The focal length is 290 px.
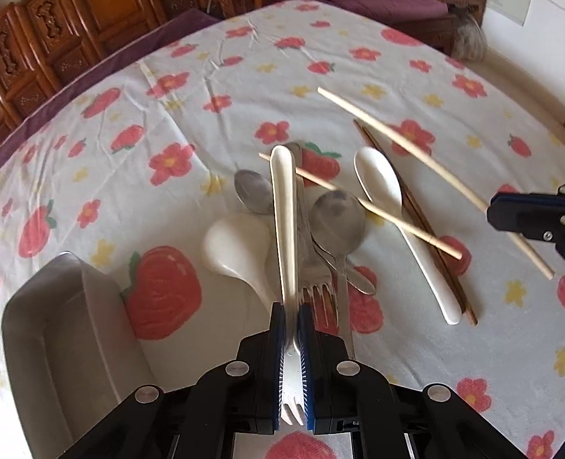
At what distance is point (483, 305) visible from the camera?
0.18 metres

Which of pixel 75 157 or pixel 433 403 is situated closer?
pixel 433 403

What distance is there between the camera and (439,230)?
210 mm

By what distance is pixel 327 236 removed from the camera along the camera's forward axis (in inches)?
8.65

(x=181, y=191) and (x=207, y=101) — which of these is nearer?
(x=181, y=191)

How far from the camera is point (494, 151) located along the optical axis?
0.24 metres

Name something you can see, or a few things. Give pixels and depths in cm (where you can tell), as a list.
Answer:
- white fork (284,229)
- cloth (112,181): 28.6 cm
- pale chopstick (406,144)

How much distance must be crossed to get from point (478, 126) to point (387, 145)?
0.423ft

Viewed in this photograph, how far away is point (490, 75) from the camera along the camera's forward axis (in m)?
1.13

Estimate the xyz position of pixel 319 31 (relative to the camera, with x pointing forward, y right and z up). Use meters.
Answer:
(0.409, 0.059, 0.337)

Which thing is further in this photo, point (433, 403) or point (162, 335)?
point (162, 335)

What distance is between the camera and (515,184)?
8.75 inches

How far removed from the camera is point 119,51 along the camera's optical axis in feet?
2.61

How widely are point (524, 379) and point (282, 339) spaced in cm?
20.2

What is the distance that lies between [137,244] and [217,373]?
0.654ft

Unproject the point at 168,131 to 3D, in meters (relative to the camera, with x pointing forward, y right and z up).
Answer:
(0.312, -0.134, 0.115)

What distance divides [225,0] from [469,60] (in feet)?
4.41

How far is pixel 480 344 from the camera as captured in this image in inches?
6.40
